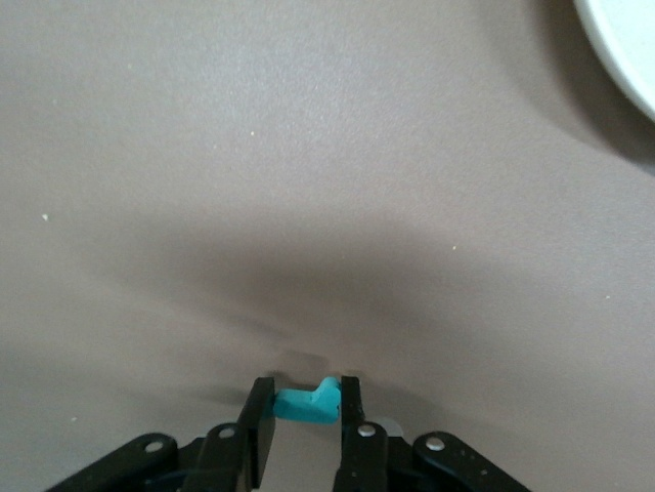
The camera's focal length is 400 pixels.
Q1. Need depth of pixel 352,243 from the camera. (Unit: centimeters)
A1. 15.7 centimeters

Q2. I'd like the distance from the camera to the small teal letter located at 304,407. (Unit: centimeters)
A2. 14.8 centimeters

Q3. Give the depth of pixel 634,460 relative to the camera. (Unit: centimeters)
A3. 18.0 centimeters

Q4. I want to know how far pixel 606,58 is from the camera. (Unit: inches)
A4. 5.0 inches

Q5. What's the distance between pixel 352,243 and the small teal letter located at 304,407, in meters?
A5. 0.065 meters

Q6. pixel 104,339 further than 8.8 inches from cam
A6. nope

